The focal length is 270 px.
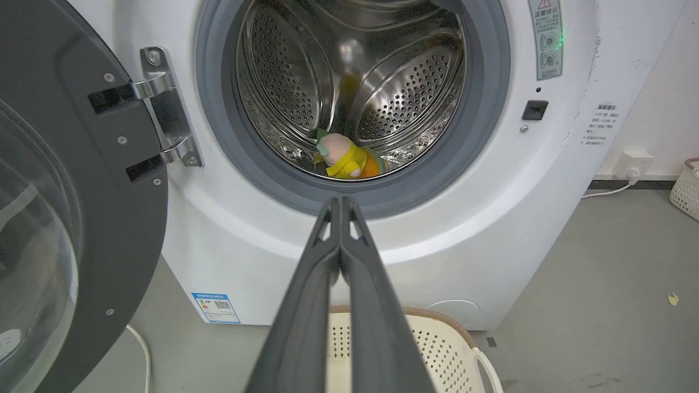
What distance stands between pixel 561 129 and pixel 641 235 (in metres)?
0.85

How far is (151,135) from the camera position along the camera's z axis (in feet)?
0.96

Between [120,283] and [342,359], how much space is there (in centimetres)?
38.6

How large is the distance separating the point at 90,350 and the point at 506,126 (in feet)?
1.84

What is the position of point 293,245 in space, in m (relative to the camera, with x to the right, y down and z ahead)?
(-0.092, 0.065, 0.448)

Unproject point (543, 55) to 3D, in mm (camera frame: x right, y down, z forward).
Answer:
(204, -159, 274)

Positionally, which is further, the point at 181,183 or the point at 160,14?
the point at 181,183

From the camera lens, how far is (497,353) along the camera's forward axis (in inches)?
21.90

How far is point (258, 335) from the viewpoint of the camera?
587mm

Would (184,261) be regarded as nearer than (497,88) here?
No

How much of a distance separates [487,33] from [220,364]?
69.6 cm

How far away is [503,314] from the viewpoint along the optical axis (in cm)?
52.4

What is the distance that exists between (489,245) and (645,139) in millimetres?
920

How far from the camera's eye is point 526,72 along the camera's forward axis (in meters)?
0.28

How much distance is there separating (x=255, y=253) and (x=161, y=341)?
360 mm

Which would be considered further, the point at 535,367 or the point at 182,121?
the point at 535,367

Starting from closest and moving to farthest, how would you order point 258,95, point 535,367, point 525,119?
point 525,119, point 258,95, point 535,367

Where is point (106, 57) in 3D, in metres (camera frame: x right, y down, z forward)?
(-0.227, -0.140, 0.240)

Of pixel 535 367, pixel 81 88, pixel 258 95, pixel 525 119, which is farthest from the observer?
pixel 535 367

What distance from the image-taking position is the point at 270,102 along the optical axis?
0.45m

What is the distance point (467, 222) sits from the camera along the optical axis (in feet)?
1.31

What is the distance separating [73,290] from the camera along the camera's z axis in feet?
0.70

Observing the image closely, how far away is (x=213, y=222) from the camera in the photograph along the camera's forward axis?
0.41 meters
